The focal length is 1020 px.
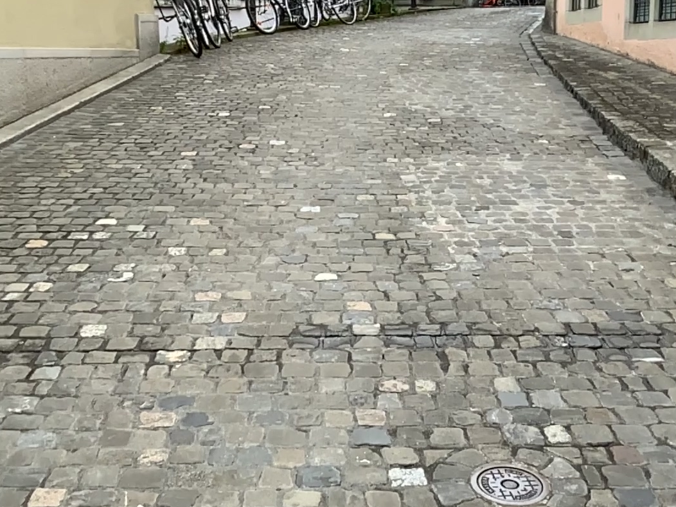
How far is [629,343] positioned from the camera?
10.9ft

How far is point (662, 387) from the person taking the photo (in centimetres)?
304

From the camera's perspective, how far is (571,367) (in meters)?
3.16

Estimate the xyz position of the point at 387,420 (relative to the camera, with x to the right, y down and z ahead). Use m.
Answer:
(0.14, 0.46, 2.84)

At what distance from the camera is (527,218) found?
185 inches

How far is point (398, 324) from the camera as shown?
3.49 meters

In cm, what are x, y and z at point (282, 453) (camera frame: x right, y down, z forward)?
(-14, 51, 266)

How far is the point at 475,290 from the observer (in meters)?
3.80

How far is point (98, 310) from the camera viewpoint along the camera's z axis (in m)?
3.58

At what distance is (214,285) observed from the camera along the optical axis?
3818 mm

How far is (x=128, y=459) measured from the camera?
264 centimetres
